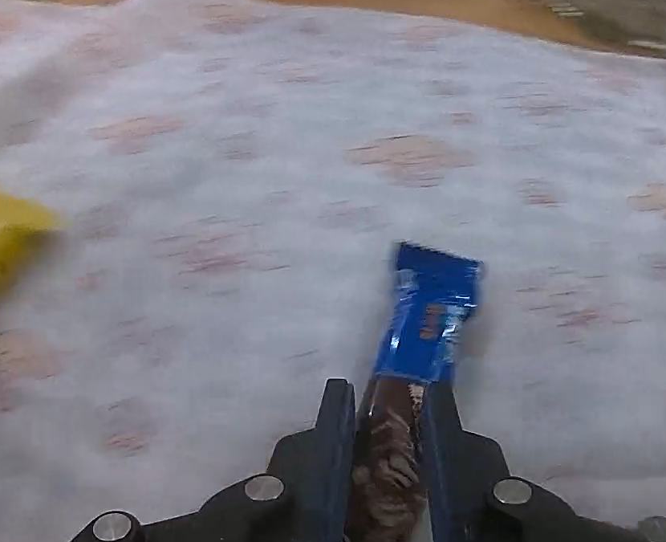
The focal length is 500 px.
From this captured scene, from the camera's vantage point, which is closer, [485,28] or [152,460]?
[152,460]

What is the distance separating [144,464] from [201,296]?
2.36 inches

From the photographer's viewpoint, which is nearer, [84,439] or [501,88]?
[84,439]

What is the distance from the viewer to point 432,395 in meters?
0.109

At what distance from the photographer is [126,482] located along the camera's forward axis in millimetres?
124

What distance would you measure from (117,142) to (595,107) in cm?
26.0

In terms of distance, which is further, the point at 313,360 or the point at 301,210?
the point at 301,210

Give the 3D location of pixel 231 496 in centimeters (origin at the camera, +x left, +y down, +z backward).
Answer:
(1.8, 3.8, -7.7)

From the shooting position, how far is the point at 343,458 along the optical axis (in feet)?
0.299

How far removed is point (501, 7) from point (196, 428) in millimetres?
363

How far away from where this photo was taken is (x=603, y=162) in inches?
8.41

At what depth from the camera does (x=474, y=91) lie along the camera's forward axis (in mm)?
247

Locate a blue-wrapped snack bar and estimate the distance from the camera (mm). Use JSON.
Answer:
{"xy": [426, 319], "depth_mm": 147}

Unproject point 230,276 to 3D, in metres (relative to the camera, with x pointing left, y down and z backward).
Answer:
(0.036, 0.002, -0.170)

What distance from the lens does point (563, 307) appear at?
0.533ft

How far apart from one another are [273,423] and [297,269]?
0.057 meters

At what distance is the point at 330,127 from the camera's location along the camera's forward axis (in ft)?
0.731

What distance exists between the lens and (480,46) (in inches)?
11.05
